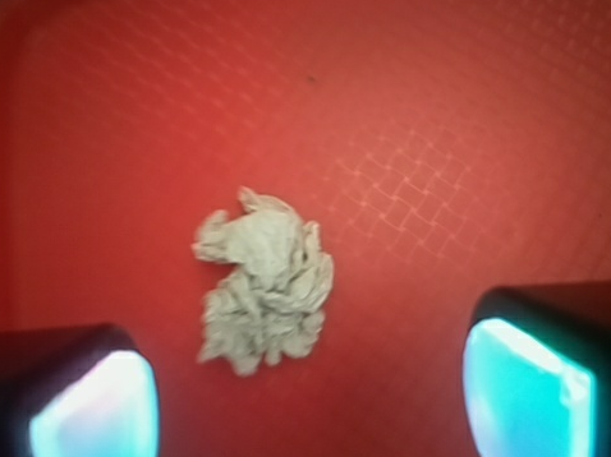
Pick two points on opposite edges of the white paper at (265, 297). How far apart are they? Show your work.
Actual size ≈ 5.9 cm
Edge pixels: (259, 194), (269, 365)
Apparent size = √((269 - 259)² + (365 - 194)²) = 171 px
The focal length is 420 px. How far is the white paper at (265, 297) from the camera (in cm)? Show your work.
Depth = focal length × actual size / apparent size = 420 × 5.9 / 171 = 14.5 cm
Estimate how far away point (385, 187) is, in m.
0.16
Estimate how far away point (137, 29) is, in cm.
17.6
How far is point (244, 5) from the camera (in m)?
0.18
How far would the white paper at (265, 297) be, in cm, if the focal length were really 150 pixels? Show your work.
Depth = focal length × actual size / apparent size = 150 × 5.9 / 171 = 5.2 cm
